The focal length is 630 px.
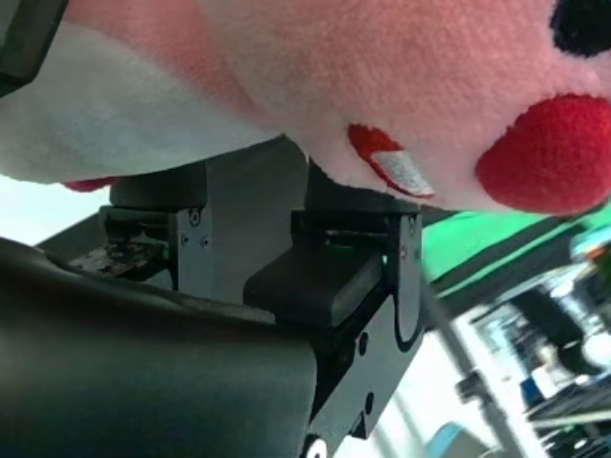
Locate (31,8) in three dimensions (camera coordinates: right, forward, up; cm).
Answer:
(-3.1, 7.1, 2.5)

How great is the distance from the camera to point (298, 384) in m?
0.083

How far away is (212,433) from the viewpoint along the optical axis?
73 millimetres

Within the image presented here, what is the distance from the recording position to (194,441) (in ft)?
0.233

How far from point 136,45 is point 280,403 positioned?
0.050 m

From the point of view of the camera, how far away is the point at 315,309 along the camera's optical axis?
11.6cm

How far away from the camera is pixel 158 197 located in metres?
0.136

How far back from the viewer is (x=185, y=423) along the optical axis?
7.0 cm

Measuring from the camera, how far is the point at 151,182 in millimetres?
134

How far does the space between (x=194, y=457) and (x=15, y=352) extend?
0.024m

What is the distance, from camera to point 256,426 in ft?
0.255

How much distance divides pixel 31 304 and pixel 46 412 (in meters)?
0.010

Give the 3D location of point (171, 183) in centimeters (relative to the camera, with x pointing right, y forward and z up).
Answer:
(-2.9, 13.5, 1.0)

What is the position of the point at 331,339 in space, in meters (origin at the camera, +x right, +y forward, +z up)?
(0.005, 0.119, -0.021)

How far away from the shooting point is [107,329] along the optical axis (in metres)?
0.065
